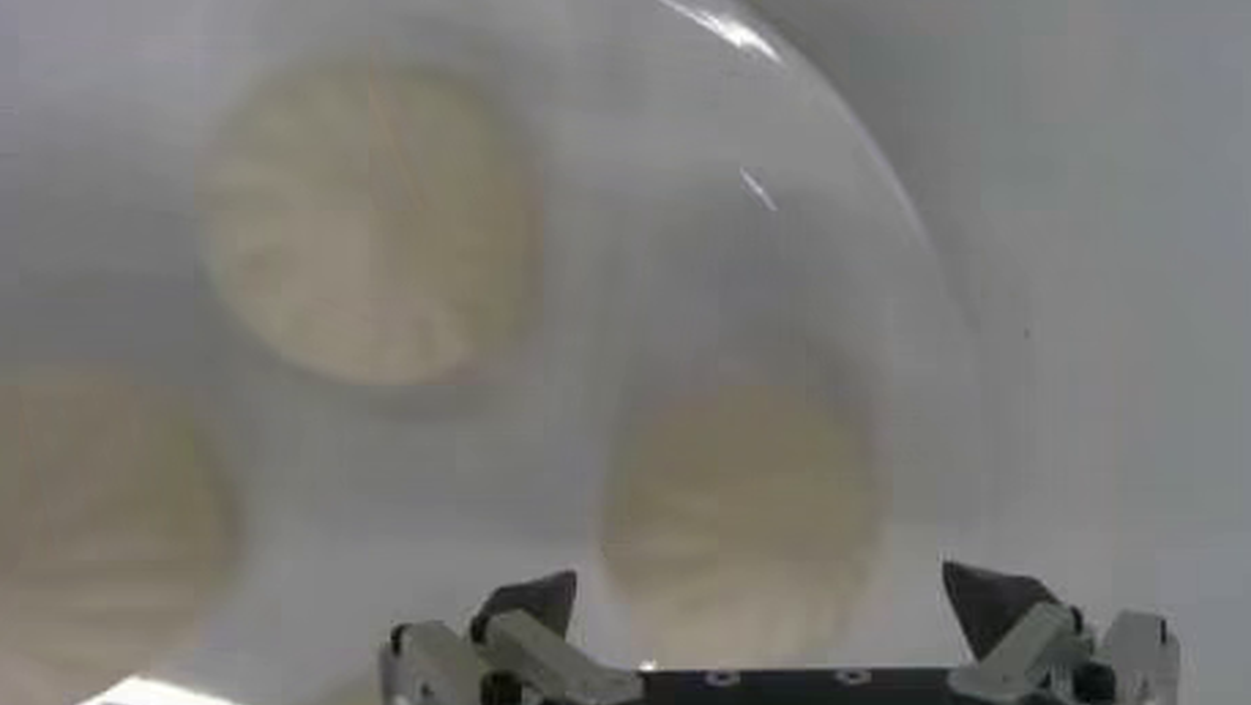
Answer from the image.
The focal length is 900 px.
How wide is the steamed baozi at <367, 217>, for grasping purposes in cm? Roughly is fine. Format: JSON
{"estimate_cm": 8}
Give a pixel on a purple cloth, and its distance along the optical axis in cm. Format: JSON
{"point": null, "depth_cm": null}
